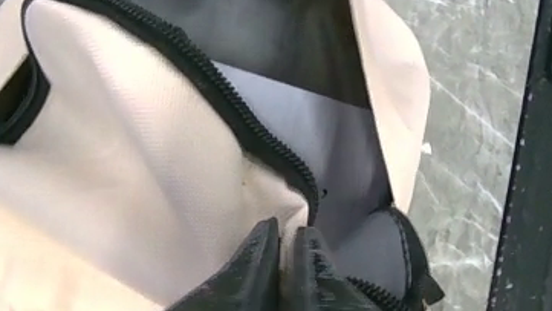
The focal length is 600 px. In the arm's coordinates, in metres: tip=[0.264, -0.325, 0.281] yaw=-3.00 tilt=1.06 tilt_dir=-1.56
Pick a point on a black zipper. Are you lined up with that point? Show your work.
Black zipper: at (129, 17)
Going straight down, the gripper lands at: (216, 255)
Offset right in the image ≈ -0.043 m
Offset up in the image ≈ 0.057 m
Image right, in the arm's axes = (cos(yaw), sin(yaw)) = (cos(-3.00), sin(-3.00)) = (-0.990, -0.141)
Image up, in the arm's axes = (-sin(yaw), cos(yaw)) = (0.141, -0.990)
Move = offset right · image right + offset up · image up = -0.043 · (-0.990, -0.141) + 0.057 · (0.141, -0.990) = (0.051, -0.050) m
Goal = tip + move = (0.264, -0.325) + (0.051, -0.050) = (0.315, -0.375) m
Length of the move = √(0.051² + (-0.050)²) = 0.071 m
Lined up (within 0.02 m)? 0.071 ≥ 0.02, so no
